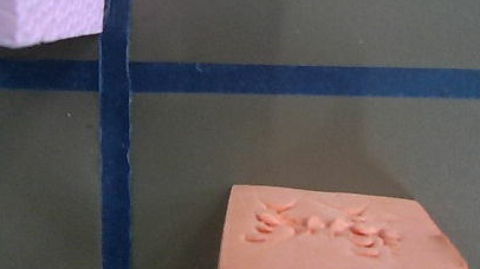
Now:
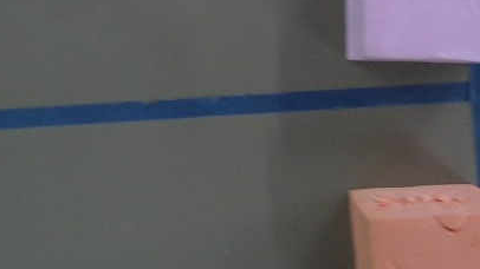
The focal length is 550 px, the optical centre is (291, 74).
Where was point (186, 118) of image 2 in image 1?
out of view
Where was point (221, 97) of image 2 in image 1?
out of view
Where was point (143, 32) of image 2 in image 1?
out of view
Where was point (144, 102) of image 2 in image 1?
out of view
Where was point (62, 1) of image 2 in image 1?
out of view
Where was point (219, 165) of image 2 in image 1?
out of view
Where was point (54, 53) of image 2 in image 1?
out of view
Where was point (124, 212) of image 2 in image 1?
out of view
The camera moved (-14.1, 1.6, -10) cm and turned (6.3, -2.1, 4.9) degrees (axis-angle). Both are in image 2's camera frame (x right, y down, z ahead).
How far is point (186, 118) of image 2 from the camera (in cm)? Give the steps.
Same point in image 1: out of view, so can't triangulate
Depth ≈ 26.8 cm
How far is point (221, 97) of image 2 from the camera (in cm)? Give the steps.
Same point in image 1: out of view, so can't triangulate
Depth ≈ 26.9 cm
